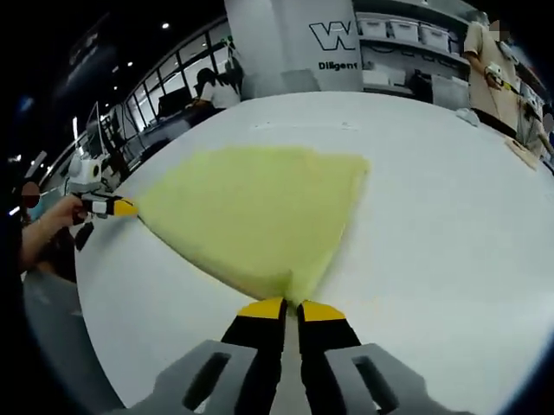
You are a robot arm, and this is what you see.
Q: which one is more distant the surface at (376, 322) or the surface at (241, 161)
Format: JSON
A: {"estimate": "surface at (241, 161)"}
Q: What's the depth to the surface at (390, 264) (m)? Format: JSON
A: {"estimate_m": 0.129}
Q: I'd like the distance from the camera to the surface at (185, 133). Give it in m. Format: JSON
A: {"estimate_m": 0.671}
Q: Out of the surface at (162, 153) and the surface at (254, 75), which one is the farther away? Format: JSON
A: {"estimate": "surface at (254, 75)"}
